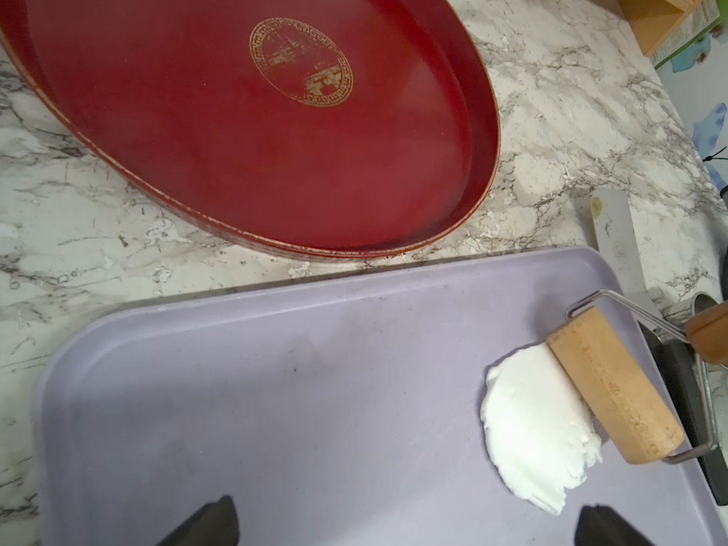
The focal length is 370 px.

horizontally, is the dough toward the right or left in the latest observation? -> right
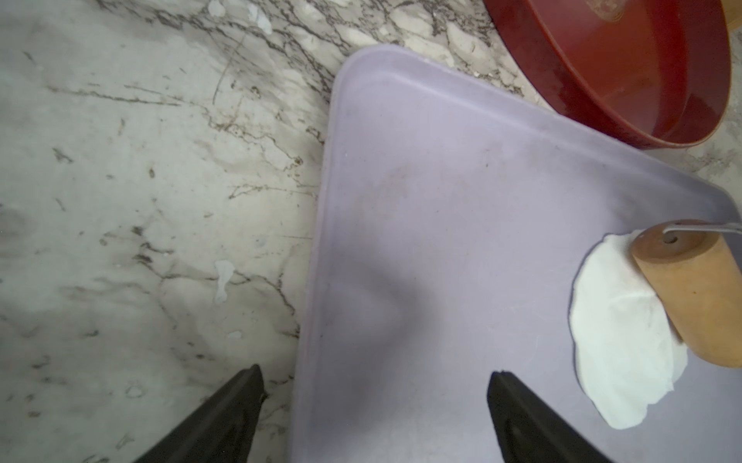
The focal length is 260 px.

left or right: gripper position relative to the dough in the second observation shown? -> left
